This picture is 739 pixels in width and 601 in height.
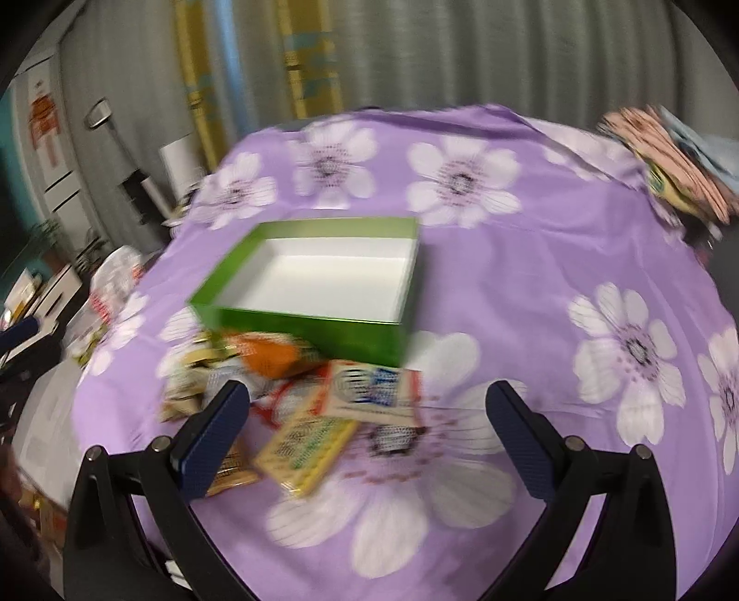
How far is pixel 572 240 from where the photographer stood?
404 millimetres

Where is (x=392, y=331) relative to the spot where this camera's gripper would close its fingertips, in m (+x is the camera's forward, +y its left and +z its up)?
(0.119, -0.017, 0.010)

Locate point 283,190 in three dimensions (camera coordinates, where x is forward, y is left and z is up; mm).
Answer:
(662, 224, 284)

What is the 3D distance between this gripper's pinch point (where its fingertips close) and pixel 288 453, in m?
0.145

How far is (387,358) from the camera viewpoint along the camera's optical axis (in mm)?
278

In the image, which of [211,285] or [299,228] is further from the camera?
[299,228]

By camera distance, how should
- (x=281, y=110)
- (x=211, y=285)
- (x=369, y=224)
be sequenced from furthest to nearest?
1. (x=281, y=110)
2. (x=369, y=224)
3. (x=211, y=285)

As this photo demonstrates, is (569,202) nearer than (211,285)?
No

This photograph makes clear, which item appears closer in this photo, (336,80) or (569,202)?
(569,202)

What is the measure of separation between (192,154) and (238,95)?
0.338 meters

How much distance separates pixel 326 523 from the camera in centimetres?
17.8

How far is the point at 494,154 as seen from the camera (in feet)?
1.544

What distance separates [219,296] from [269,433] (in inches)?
8.57

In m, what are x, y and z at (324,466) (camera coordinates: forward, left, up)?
(0.207, 0.040, -0.138)

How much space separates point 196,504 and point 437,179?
2.136ft

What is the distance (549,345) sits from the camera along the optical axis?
0.275 metres

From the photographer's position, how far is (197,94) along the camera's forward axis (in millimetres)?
830

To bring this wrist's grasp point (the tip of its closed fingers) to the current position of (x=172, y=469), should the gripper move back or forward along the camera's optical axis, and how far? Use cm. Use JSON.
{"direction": "back", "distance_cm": 7.5}

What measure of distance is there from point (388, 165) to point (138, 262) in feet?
2.736

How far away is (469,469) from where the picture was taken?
200 mm

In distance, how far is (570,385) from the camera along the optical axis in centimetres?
23.6

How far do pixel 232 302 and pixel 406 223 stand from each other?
284 mm

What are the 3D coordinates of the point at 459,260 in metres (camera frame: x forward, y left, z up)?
(0.406, -0.131, 0.062)

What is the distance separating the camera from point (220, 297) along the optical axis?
36.7 centimetres

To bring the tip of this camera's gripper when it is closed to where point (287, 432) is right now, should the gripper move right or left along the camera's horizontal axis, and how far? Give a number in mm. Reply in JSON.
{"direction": "left", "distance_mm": 76}

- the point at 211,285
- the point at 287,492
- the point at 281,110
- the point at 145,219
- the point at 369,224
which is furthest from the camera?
the point at 145,219

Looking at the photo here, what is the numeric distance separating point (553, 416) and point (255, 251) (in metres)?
0.475
